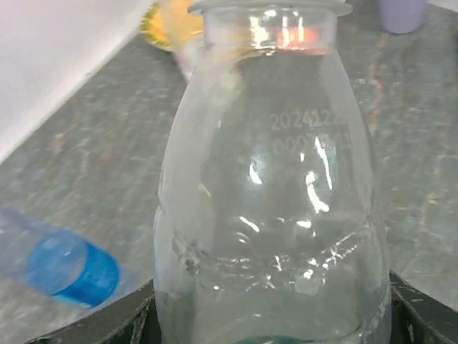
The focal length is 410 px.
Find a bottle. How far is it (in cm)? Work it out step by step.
Pixel: (50, 260)
Opposite edges: (24, 284), (46, 225)
Apparent size = √((46 − 24)² + (284 − 225)²) = 63 px
Physical size ≈ 5.4 cm
Distance from the camera = focal length × physical size / apparent size = 410 × 5.4 / 63 = 35.1 cm
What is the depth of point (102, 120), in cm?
60.6
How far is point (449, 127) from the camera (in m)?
0.517
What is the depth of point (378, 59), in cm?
58.3
